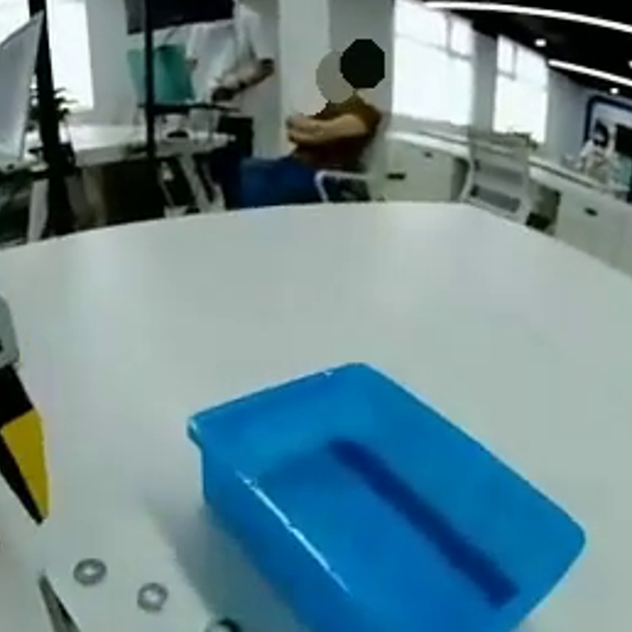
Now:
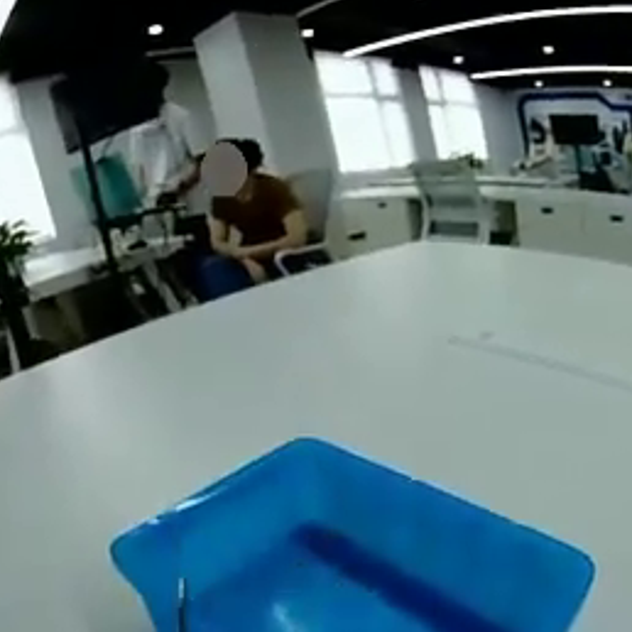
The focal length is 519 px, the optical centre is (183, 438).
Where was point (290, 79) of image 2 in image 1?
[365, 12]
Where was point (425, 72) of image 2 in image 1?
[503, 43]
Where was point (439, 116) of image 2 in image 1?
[506, 88]
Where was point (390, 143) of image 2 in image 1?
[451, 99]
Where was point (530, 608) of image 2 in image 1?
[526, 560]
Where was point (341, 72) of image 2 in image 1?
[419, 19]
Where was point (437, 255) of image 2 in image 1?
[480, 225]
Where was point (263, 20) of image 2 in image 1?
out of view
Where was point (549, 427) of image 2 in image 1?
[558, 414]
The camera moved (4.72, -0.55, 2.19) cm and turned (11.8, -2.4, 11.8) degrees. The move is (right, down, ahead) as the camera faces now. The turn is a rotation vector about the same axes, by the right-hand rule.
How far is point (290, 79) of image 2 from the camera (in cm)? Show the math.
Same point in image 1: (365, 12)
Lens distortion: too large to triangulate
Estimated depth ≈ 306.5 cm
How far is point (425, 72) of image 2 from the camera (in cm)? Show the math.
Same point in image 1: (503, 43)
Lens distortion: too large to triangulate
Estimated depth ≈ 448.7 cm
